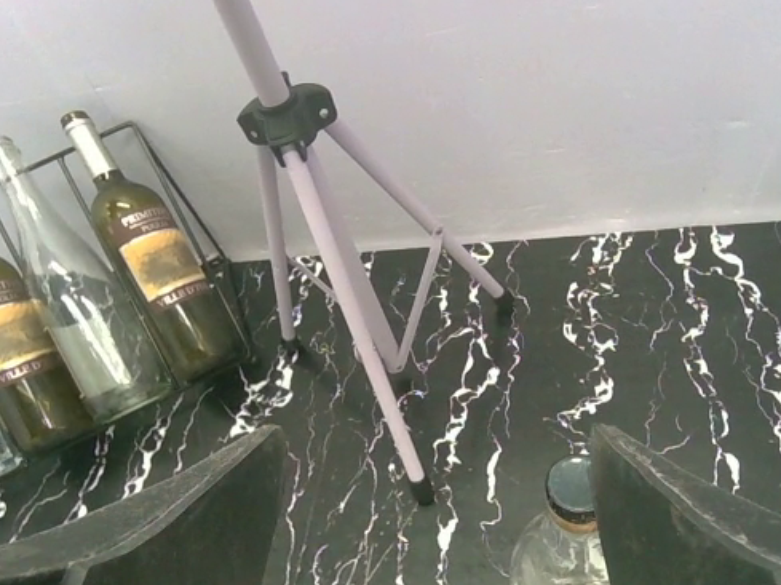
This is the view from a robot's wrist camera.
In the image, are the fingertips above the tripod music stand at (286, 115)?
No.
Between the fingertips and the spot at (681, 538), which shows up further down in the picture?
The spot at (681, 538).
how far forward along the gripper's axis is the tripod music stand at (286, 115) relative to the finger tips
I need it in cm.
About 27.9 centimetres.
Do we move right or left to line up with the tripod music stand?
Left.
